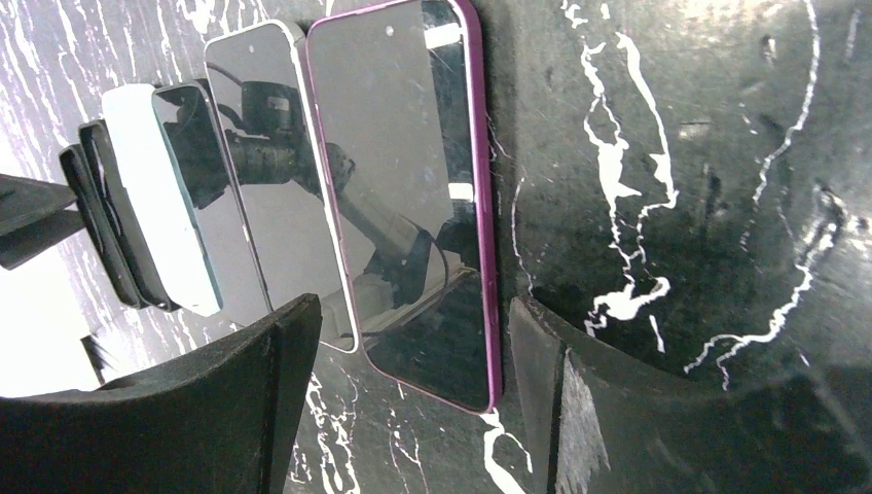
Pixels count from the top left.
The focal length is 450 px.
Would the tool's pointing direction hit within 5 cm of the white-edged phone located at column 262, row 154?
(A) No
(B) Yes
(A) No
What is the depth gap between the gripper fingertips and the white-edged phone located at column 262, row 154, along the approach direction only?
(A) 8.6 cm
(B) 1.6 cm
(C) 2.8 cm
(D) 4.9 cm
(A) 8.6 cm
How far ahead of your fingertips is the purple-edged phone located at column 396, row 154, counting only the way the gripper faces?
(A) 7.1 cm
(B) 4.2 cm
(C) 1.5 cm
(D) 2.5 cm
(B) 4.2 cm
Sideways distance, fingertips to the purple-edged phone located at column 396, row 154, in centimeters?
0.6 cm left.
